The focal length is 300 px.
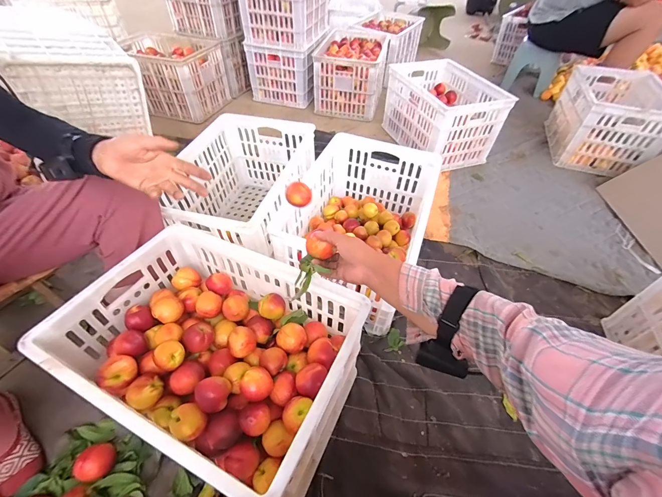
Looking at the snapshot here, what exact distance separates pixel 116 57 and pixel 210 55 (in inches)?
27.83

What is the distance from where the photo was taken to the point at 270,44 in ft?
4.876

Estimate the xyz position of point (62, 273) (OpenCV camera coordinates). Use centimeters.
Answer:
(-82.1, 7.7, 92.4)

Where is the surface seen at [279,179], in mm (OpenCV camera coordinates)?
(-150, -201, 880)

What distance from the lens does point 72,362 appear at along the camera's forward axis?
22.56 inches

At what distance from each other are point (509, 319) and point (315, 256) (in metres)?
0.314

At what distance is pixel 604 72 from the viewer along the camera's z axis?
143.4 centimetres

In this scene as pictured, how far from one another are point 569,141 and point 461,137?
507 mm

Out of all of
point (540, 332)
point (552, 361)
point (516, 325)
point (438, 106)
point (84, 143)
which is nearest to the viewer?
point (552, 361)

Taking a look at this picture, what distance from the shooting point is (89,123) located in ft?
3.038

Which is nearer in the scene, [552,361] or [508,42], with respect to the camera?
[552,361]

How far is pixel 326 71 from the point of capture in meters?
1.486

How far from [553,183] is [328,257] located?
125.1cm

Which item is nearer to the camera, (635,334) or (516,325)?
(516,325)

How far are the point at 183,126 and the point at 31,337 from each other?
1.284 m

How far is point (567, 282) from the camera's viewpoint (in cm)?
99.3

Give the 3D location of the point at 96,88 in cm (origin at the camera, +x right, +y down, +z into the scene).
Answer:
(-68.2, -46.3, 87.7)

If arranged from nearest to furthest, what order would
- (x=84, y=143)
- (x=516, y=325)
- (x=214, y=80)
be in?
(x=516, y=325), (x=84, y=143), (x=214, y=80)

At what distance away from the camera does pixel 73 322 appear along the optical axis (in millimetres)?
557

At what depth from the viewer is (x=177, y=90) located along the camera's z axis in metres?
1.426

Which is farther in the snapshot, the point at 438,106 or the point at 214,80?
the point at 214,80

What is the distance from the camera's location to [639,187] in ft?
3.694

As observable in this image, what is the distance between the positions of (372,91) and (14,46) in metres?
1.290
